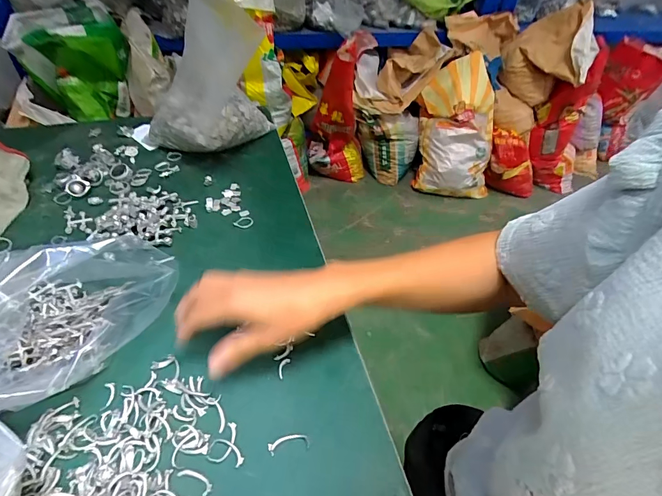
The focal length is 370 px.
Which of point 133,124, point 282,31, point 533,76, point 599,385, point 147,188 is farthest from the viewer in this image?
point 533,76

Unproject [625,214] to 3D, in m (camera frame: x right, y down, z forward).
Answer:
(0.178, -0.021, 0.225)

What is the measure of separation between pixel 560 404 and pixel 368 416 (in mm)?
164

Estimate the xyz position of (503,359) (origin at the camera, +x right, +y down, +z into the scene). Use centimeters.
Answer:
(50.0, 32.4, 108.3)

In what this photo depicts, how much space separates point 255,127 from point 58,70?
0.999m

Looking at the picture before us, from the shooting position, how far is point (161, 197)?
495 millimetres

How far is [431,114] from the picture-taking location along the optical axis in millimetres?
1722

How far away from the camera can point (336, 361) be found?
36.0 centimetres

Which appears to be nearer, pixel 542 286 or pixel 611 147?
pixel 542 286

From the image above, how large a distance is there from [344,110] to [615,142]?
5.620 feet

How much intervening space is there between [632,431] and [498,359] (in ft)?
3.360

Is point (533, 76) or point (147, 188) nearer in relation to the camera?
point (147, 188)

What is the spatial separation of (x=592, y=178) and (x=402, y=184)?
1.156 metres

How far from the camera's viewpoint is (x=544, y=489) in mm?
195

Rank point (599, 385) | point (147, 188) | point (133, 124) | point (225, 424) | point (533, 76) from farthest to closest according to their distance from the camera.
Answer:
point (533, 76) → point (133, 124) → point (147, 188) → point (225, 424) → point (599, 385)

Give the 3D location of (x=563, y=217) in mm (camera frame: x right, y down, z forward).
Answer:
(184, -24, 295)

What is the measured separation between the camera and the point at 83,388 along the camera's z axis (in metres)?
0.327

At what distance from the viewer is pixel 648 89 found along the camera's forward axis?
1.984m

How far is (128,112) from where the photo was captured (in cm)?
129.8

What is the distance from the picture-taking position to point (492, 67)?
1.682 m

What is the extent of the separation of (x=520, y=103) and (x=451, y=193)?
0.503 metres

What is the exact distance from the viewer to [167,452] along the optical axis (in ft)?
0.980

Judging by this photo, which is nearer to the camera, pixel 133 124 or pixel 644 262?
pixel 644 262
